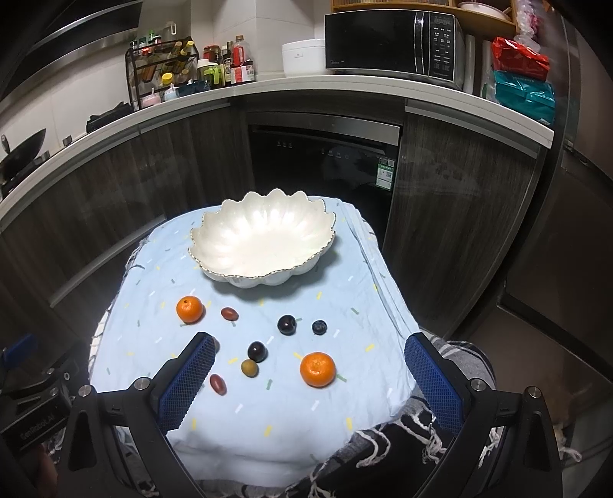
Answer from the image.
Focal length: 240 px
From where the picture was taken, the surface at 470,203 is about 0.44 metres away.
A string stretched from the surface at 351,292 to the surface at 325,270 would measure 0.07 metres.
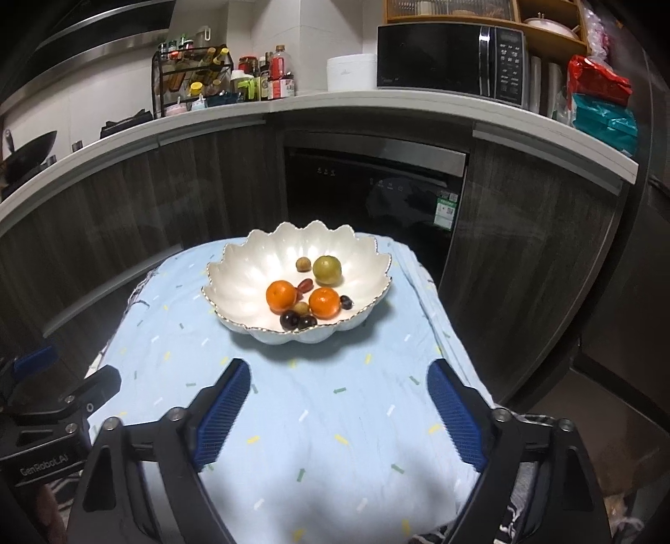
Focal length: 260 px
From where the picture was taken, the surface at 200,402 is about 0.07 metres away.
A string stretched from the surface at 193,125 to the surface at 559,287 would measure 0.98 metres.
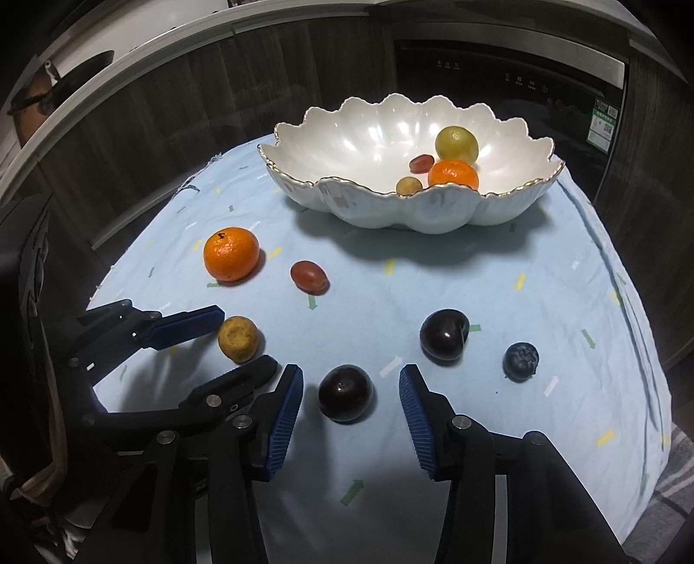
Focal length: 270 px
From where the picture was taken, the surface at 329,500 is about 0.10 metres away.
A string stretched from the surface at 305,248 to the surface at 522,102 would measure 0.50 metres.
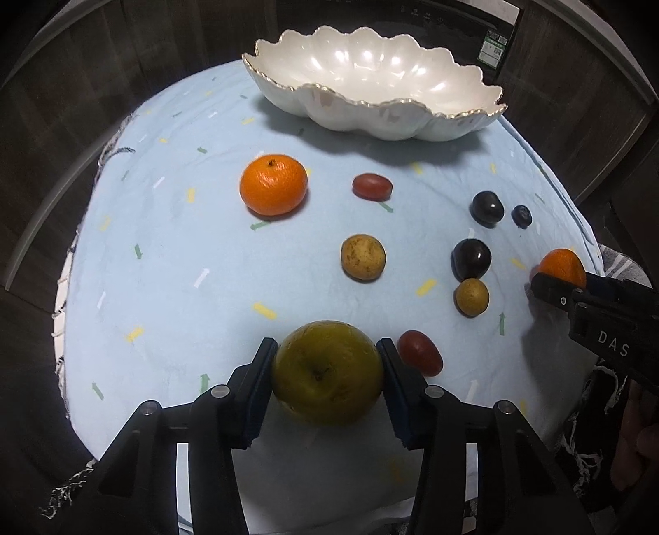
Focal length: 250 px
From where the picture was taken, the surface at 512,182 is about 0.20 metres away.
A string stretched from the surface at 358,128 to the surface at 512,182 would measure 0.17 metres.
